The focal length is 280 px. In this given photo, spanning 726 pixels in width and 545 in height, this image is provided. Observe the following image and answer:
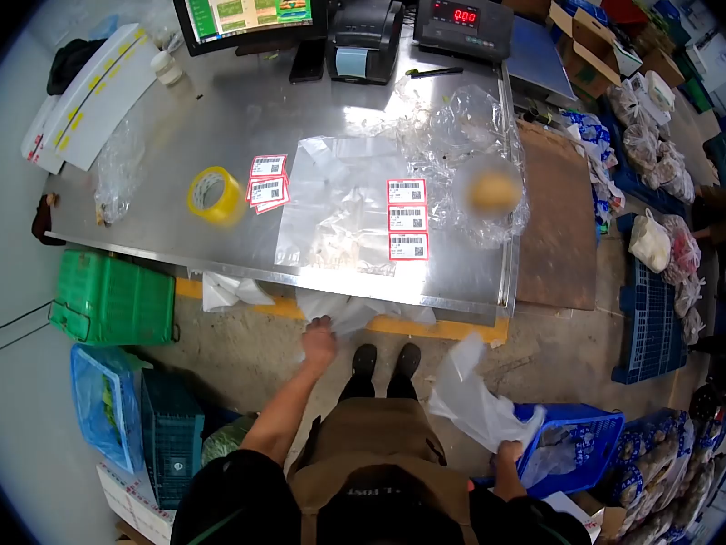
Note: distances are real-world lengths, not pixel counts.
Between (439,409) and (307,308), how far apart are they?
56.4 cm

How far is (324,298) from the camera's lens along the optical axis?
72.3cm

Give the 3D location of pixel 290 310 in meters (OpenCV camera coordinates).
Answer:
(-0.346, 0.181, 1.297)

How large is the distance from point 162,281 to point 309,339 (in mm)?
1141

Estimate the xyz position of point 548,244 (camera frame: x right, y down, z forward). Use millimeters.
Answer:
(533, -82, 674)

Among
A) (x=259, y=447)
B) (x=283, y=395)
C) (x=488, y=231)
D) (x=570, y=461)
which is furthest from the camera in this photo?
(x=570, y=461)

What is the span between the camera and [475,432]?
0.672m

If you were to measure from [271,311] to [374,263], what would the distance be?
3.127 ft

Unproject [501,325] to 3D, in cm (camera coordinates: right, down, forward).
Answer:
(69.0, 26.4, 126.1)

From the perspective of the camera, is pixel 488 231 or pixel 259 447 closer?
pixel 259 447

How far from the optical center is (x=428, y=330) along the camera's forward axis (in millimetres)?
1261

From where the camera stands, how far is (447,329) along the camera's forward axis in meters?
1.256

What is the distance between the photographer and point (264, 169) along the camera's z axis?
50.1 centimetres

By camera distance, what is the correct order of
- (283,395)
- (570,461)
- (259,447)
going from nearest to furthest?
(259,447), (283,395), (570,461)

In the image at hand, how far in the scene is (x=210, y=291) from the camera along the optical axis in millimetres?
689

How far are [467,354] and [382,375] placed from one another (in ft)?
1.900

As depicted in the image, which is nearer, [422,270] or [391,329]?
[422,270]

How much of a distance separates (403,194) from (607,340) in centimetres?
173.3

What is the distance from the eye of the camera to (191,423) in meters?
0.824

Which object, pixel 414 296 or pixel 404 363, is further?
pixel 404 363

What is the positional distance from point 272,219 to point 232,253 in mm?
102

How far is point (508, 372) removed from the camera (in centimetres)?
123.0

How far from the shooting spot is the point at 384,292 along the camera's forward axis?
47.3cm
